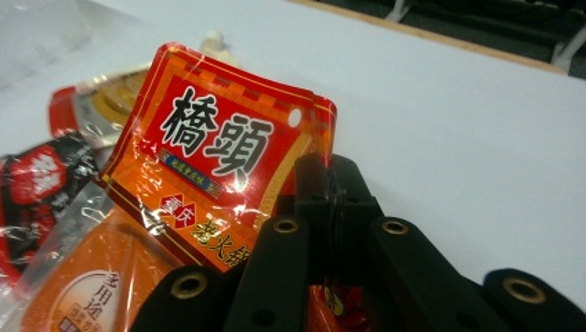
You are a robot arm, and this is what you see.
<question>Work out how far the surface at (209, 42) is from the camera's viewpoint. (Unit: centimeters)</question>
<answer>29.8 centimeters</answer>
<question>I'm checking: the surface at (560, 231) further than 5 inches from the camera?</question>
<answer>yes</answer>
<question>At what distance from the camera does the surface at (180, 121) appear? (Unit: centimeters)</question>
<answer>15.5 centimeters</answer>
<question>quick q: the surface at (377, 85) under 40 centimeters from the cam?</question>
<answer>yes</answer>
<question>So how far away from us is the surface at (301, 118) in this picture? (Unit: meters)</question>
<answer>0.132 meters</answer>
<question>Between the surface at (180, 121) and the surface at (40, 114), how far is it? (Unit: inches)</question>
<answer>7.9 inches</answer>
